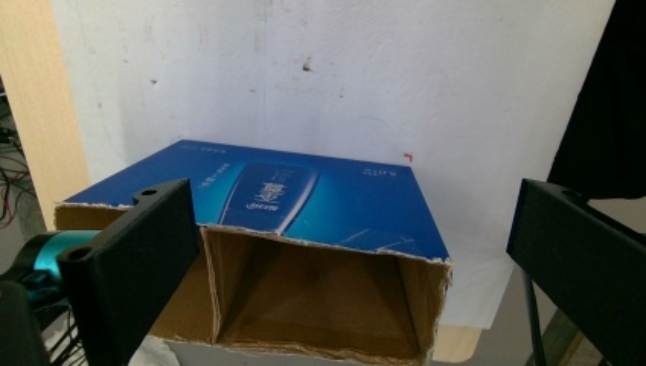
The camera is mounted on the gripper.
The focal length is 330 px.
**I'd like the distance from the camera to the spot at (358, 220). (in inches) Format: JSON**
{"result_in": 9.1}

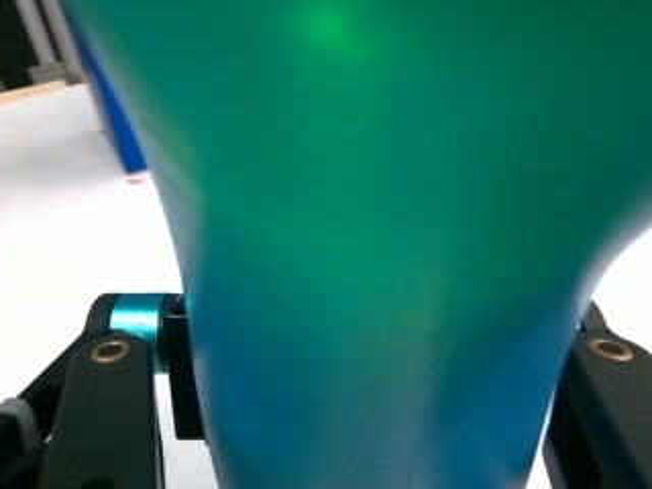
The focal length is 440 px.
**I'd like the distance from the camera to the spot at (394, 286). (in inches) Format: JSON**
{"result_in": 2.0}

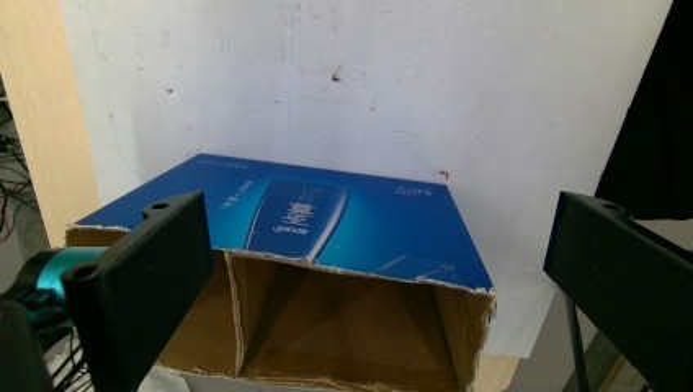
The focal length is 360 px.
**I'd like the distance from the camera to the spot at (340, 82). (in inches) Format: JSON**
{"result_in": 12.5}

